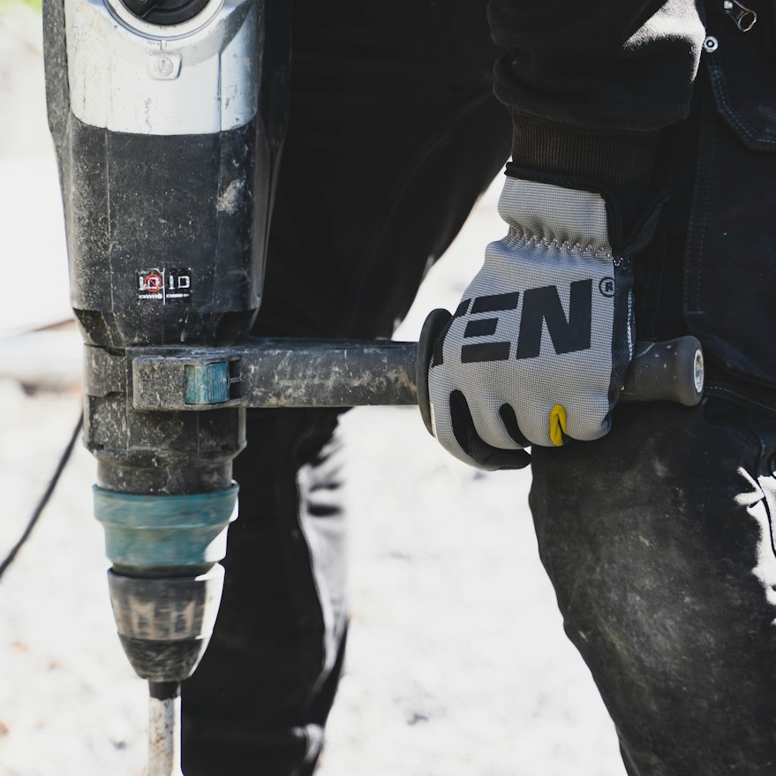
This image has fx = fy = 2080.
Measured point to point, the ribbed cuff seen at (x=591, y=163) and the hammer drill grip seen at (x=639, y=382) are 0.111 m apart.
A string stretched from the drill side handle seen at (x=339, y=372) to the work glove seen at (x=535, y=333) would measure 0.113 m.
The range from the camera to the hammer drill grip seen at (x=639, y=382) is 0.998 m.
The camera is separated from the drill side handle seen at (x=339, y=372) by 1.070 m.
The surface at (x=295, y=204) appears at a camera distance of 1.320 m.
